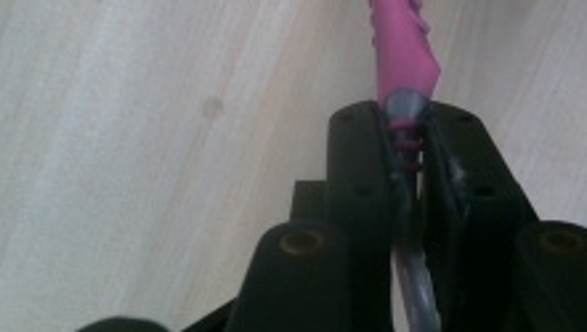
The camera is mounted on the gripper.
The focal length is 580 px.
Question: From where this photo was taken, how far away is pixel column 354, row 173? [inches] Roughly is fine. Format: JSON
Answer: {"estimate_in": 3}

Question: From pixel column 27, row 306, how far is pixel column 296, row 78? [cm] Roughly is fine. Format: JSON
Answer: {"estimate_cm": 10}

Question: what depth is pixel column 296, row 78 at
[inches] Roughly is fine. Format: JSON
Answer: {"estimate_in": 7}

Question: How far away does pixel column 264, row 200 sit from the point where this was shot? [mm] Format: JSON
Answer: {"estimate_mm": 174}

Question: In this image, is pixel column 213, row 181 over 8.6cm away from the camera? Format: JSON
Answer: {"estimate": true}

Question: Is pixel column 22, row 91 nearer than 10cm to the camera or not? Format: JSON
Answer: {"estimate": false}

